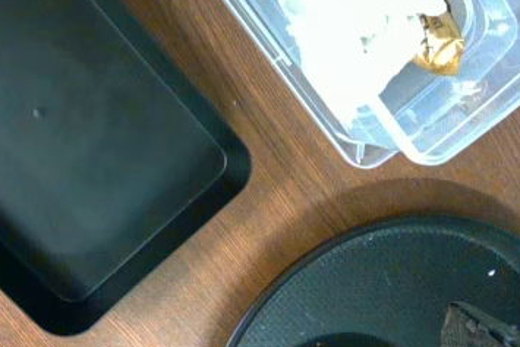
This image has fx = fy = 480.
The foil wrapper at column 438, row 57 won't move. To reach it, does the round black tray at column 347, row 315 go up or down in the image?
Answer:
up
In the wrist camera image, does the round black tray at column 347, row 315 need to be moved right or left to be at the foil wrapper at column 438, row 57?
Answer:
right
